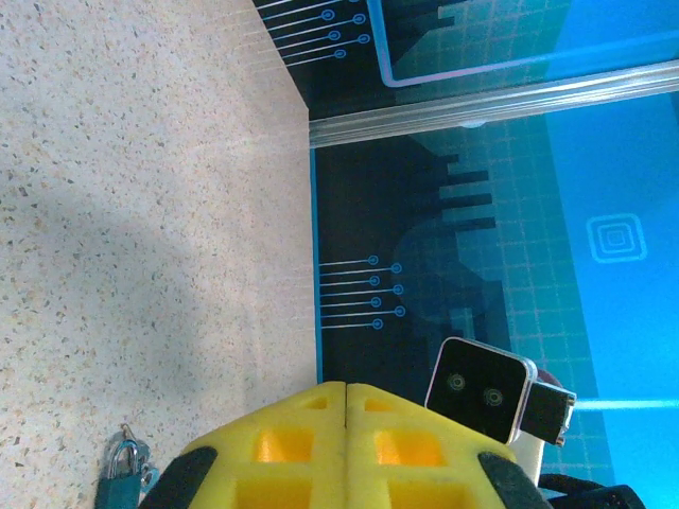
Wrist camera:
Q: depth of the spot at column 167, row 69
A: About 31.4 cm.
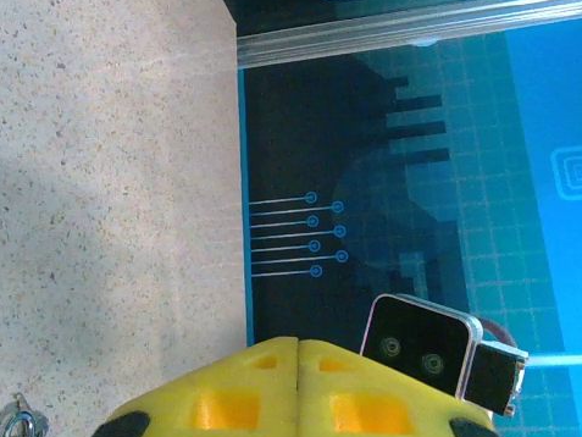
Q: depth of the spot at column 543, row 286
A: About 63.9 cm.
